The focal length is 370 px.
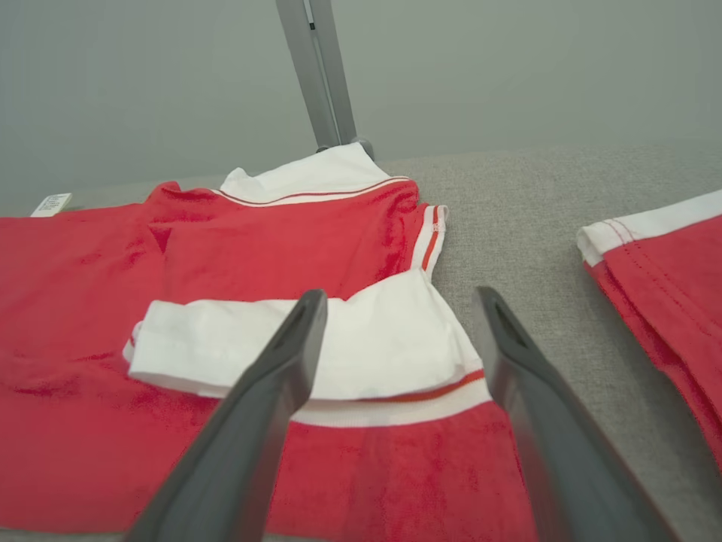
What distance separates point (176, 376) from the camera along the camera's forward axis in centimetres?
16.2

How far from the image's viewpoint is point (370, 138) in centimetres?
60.1

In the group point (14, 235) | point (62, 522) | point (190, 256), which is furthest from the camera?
point (14, 235)

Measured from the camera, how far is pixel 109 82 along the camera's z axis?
57.5 centimetres

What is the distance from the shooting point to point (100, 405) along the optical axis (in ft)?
0.573

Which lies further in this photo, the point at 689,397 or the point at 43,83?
the point at 43,83

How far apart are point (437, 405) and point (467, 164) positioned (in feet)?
0.656

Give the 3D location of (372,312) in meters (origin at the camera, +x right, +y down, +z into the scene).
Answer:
(0.006, 0.020, 0.180)

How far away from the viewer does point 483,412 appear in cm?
14.5

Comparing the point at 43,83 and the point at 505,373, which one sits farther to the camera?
the point at 43,83

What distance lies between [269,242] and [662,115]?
61.5 centimetres

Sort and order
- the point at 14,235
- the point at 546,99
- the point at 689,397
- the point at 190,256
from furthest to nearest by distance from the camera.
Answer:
the point at 546,99
the point at 14,235
the point at 190,256
the point at 689,397

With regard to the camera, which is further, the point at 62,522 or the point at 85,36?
the point at 85,36

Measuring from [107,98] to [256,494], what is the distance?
724mm

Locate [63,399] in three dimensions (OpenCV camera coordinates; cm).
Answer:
(-14.1, 6.1, 17.9)

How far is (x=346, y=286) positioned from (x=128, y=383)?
0.113 meters

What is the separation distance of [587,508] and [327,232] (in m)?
0.201

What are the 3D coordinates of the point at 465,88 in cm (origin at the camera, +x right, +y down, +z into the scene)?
(15.0, -26.5, 52.2)

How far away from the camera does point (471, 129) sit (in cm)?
56.5

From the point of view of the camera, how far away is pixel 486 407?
0.478 feet

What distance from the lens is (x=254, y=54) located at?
1.722 ft

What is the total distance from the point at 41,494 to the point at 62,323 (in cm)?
10.3

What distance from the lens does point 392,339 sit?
0.168 m
